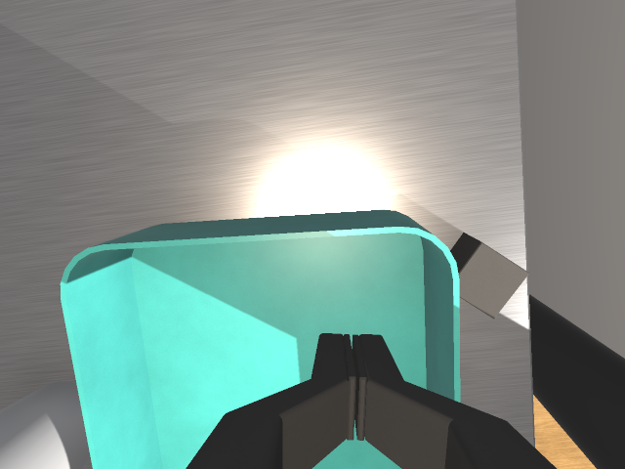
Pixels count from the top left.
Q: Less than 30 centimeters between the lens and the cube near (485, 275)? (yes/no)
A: yes
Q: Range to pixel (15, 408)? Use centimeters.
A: 26.4 centimeters
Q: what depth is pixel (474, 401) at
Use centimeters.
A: 29.0 centimeters
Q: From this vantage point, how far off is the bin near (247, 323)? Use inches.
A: 11.3 inches
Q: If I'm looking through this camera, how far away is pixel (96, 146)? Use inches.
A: 10.8 inches
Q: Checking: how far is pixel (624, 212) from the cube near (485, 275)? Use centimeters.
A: 57.3 centimeters
